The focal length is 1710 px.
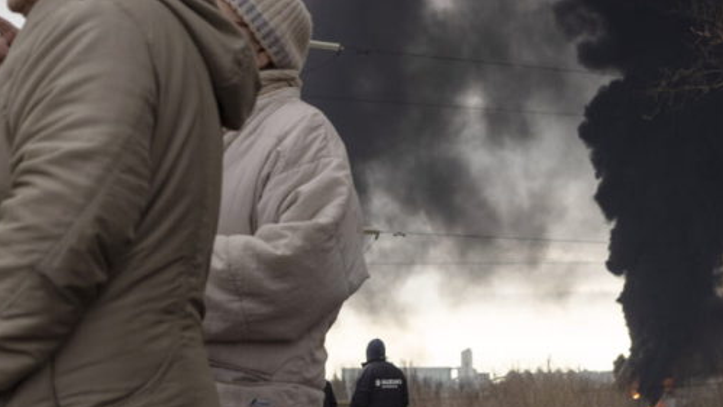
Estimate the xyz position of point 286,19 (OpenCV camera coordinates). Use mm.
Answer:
(-168, -411, 3813)

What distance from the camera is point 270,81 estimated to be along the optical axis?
3812 millimetres

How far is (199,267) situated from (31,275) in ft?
0.95

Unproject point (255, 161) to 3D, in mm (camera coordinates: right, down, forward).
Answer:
(-225, -90, 3645)

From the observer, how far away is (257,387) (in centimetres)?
346

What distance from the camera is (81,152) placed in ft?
7.76

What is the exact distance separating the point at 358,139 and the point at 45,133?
56.4 meters

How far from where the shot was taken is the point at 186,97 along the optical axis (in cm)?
252

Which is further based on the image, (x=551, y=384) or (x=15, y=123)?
(x=551, y=384)

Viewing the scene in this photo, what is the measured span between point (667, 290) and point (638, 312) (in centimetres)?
148

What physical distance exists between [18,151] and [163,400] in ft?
1.34

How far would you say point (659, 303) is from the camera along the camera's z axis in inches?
2720

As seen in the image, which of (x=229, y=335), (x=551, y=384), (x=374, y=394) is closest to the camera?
(x=229, y=335)

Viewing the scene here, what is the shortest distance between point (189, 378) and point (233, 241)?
98 cm

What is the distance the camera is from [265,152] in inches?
143

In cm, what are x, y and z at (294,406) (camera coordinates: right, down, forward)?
(-14, 41, 350)

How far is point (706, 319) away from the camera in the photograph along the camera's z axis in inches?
2707

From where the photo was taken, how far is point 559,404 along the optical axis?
22.9 metres

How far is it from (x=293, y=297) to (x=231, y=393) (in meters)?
0.23

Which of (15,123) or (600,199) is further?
(600,199)

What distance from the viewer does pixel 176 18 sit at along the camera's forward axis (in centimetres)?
259

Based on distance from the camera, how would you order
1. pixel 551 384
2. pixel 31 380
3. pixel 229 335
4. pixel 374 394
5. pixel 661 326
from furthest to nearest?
pixel 661 326 > pixel 551 384 > pixel 374 394 > pixel 229 335 > pixel 31 380

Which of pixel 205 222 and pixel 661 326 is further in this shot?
pixel 661 326
